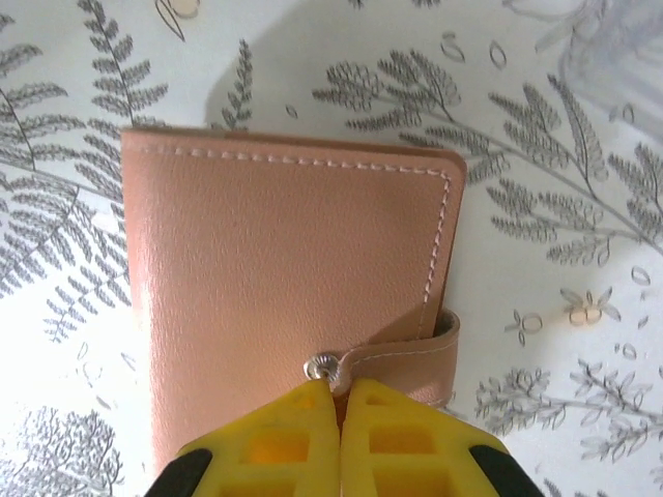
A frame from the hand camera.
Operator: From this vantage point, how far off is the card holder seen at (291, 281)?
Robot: Approximately 9.1 cm.
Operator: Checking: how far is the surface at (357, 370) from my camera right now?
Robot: Estimated at 9.4 cm.
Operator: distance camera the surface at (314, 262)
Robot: 9.0 cm or so.
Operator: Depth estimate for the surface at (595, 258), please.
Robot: Roughly 10.7 cm from the viewpoint.
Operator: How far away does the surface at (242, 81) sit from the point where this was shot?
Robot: I'd say 9.5 cm.
